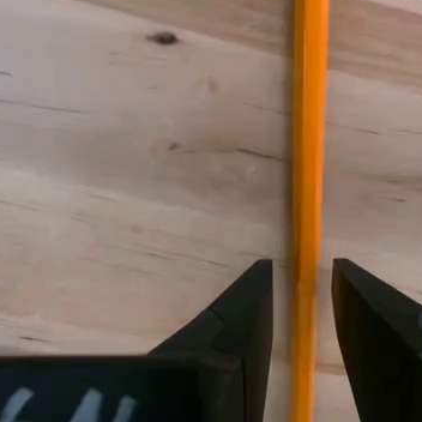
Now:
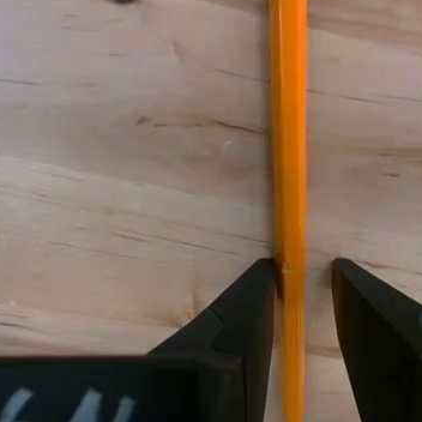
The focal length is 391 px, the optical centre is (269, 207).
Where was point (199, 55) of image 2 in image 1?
[229, 90]
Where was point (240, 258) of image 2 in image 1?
hidden
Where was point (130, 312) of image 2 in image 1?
[149, 327]
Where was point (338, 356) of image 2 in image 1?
[343, 370]
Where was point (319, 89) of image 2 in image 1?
[335, 122]
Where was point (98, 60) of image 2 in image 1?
[138, 92]
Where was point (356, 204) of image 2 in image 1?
[366, 227]
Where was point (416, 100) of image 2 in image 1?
[421, 133]
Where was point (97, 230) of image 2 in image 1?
[124, 248]
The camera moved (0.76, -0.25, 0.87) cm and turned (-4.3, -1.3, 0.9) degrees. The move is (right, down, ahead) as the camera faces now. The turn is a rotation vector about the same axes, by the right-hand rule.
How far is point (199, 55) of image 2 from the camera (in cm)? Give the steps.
In image 1: (229, 90)
Lens distortion: small
Without the rotation = (229, 90) rotated by (4.3, 1.3, -0.9) degrees = (235, 58)
Disparity in x = 235 - 199 = 36 px
Pixels from centre = 235 - 269 = -34 px
Depth = (focal length × move right - pixels from centre × move ahead) / disparity = (391 × 0.76 - (-34) × 0.87) / 36 = (297.16 - (-29.58)) / 36 = 326.74 / 36 = 9.1 cm
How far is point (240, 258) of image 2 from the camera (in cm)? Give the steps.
In image 1: hidden, so can't triangulate
Estimated depth ≈ 11.3 cm
